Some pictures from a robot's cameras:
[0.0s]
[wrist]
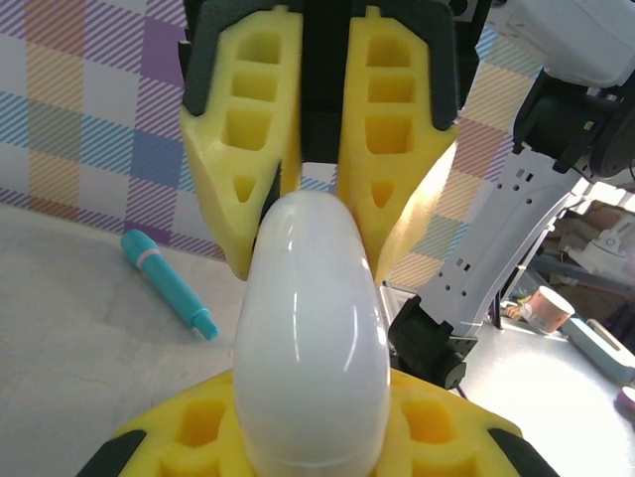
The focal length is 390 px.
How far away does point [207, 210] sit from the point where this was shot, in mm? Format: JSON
{"result_mm": 90}

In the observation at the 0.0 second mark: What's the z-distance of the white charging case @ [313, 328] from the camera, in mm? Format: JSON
{"result_mm": 52}

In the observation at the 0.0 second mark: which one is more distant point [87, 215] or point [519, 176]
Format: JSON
{"result": "point [87, 215]"}

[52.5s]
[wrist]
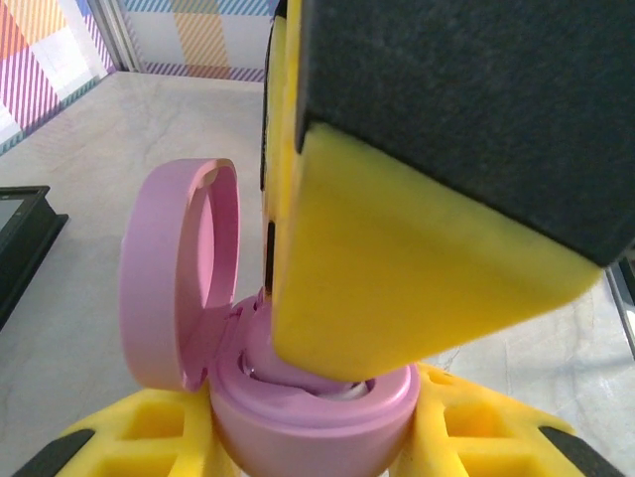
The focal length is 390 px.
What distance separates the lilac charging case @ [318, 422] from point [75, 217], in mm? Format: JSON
{"result_mm": 448}

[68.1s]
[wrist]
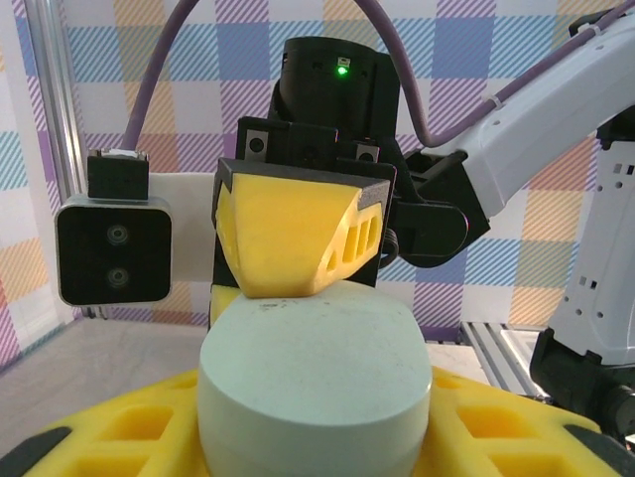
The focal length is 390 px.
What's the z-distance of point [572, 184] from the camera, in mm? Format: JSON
{"result_mm": 644}

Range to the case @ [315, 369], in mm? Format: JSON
{"result_mm": 61}

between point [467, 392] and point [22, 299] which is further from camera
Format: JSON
{"result": "point [22, 299]"}

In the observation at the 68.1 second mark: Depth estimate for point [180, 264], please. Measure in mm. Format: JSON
{"result_mm": 187}

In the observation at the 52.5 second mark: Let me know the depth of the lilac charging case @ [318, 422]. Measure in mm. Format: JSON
{"result_mm": 57}

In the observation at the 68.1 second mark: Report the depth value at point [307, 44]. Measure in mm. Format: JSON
{"result_mm": 196}

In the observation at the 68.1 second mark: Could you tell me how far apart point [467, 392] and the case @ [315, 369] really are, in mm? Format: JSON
{"result_mm": 32}

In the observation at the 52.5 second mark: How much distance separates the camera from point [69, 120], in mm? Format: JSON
{"result_mm": 570}

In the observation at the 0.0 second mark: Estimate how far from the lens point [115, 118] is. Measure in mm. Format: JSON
{"result_mm": 657}

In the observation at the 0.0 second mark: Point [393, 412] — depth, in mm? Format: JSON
{"result_mm": 64}

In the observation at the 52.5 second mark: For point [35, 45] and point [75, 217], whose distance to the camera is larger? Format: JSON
{"result": "point [35, 45]"}

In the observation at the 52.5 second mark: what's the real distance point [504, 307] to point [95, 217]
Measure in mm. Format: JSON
{"result_mm": 457}

